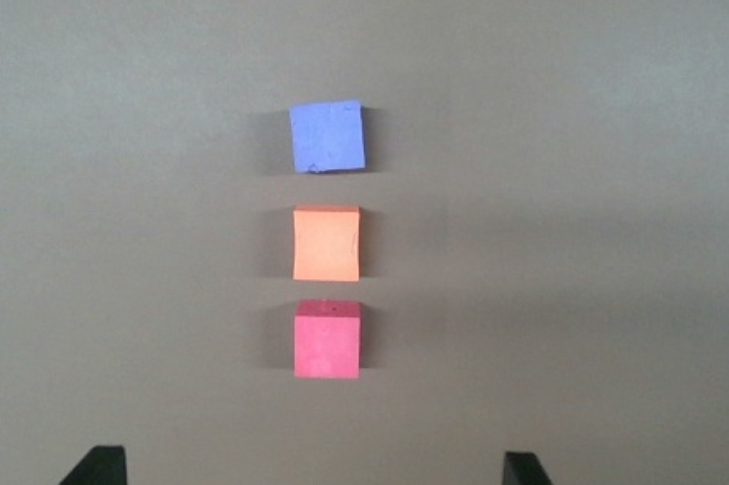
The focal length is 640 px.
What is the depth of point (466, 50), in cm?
60.5
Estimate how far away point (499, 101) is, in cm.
61.3
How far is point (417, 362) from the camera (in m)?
0.654
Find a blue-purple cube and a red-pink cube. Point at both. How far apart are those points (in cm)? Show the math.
Blue-purple cube: at (326, 129), depth ≈ 55.8 cm
Red-pink cube: at (326, 323), depth ≈ 58.8 cm
Gap in the image plane ≈ 17.3 cm
Depth gap = 58.8 − 55.8 = 3.0 cm
Total distance = √(gap in the image plane² + depth gap²) = √(17.3² + 3.0²) = 17.6 cm
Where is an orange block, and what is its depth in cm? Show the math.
Location: (326, 230)
Edge pixels: (326, 206), (326, 280)
Size in pixels = 280 − 206 = 74 px
True size ≈ 6.8 cm
Depth = focal length × true size / size in pixels = 640 × 6.8 / 74 = 58.8 cm
